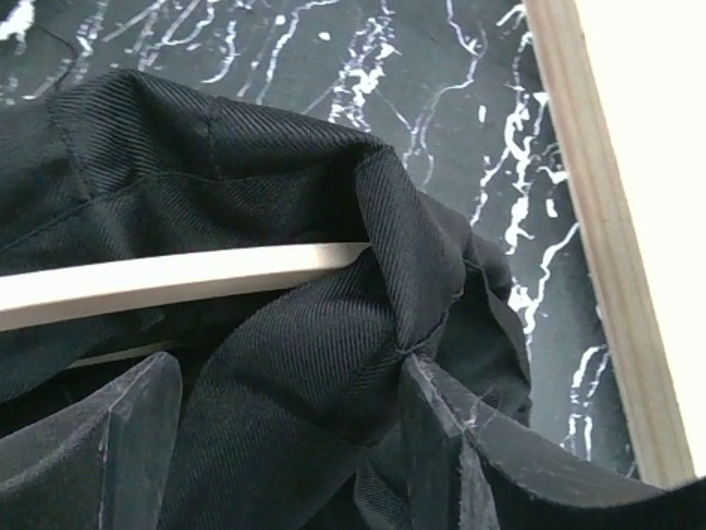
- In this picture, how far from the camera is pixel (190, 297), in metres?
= 0.147
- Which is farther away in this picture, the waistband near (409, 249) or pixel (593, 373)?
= pixel (593, 373)
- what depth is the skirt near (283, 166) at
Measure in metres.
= 0.149
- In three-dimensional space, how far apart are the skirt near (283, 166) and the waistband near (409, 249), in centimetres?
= 3.4
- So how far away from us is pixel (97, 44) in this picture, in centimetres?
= 35.4
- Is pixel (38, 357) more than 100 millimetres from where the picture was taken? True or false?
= True
